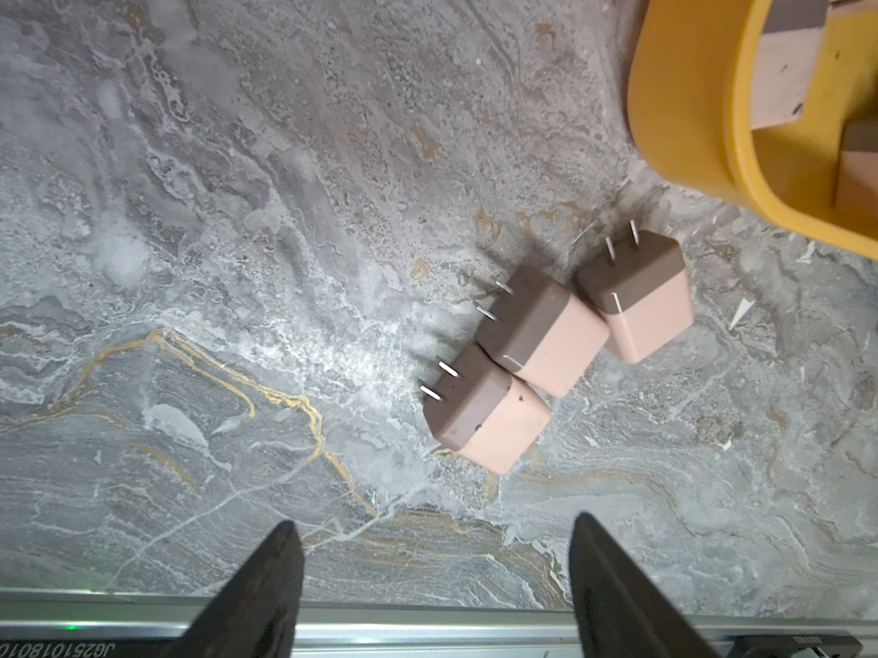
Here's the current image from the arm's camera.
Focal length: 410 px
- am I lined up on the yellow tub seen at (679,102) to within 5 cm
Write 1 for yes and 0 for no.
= 0
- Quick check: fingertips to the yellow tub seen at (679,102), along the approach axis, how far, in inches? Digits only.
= 3.6
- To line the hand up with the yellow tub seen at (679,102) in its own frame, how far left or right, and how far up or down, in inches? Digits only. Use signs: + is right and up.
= (3.3, 3.2)
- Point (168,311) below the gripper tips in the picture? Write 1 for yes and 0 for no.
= 0
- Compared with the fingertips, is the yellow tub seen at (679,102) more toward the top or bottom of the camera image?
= top
